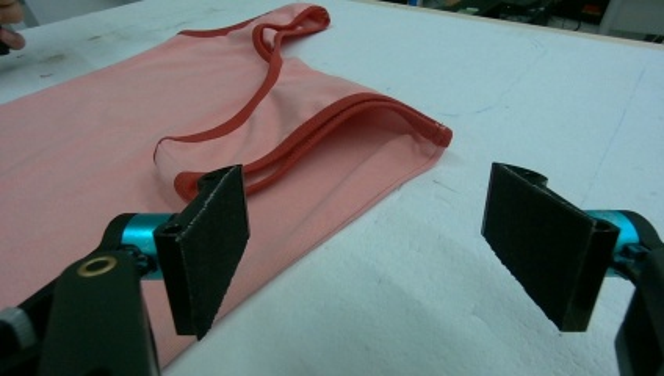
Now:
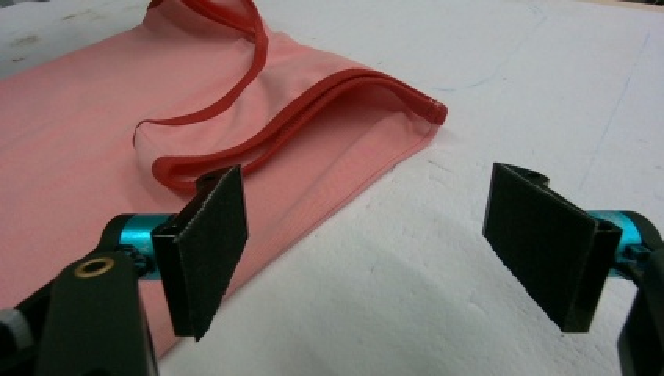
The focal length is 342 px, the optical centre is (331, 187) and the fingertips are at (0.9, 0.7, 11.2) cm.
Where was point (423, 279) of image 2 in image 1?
[428, 291]
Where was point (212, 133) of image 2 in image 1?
[227, 150]
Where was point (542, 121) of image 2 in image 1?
[543, 147]
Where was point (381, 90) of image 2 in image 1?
[390, 113]
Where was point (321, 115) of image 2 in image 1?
[333, 135]
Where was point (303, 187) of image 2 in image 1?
[314, 202]
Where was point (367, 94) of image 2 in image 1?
[376, 117]
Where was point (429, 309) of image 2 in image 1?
[434, 319]
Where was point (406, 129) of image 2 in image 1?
[413, 151]
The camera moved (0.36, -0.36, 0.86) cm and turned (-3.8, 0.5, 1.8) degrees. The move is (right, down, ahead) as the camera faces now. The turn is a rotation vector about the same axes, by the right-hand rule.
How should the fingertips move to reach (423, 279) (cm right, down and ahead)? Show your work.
In image 1: (428, 291)
Lens distortion: small, but the shift is too small to rely on once the turn is undone
Depth ≈ 12.8 cm
Right of the camera = (x − centre x) × depth ÷ focal length = (423 − 331) × 12.8 ÷ 342 = 3.4 cm
Down from the camera = (y − centre y) × depth ÷ focal length = (279 − 187) × 12.8 ÷ 342 = 3.4 cm
Offset = (right, down, depth) − fingertips = (3.4, 3.4, 12.8) − (0.9, 0.7, 11.2) = (2.5, 2.7, 1.6) cm
Between the fingers? no
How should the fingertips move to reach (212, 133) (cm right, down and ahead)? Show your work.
In image 1: (227, 150)
Lens distortion: small
With the camera's turn undone = (227, 150) rotated by (3.8, -0.5, -1.8) degrees = (221, 130)
Disparity in x = 221 − 212 = 9 px, too small to triangulate
Depth ≈ 20.2 cm
Right of the camera = (x − centre x) × depth ÷ focal length = (212 − 331) × 20.2 ÷ 342 = -7.0 cm
Down from the camera = (y − centre y) × depth ÷ focal length = (133 − 187) × 20.2 ÷ 342 = -3.2 cm
Offset = (right, down, depth) − fingertips = (-7.0, -3.2, 20.2) − (0.9, 0.7, 11.2) = (-7.9, -3.9, 9.0) cm
Between the fingers? no
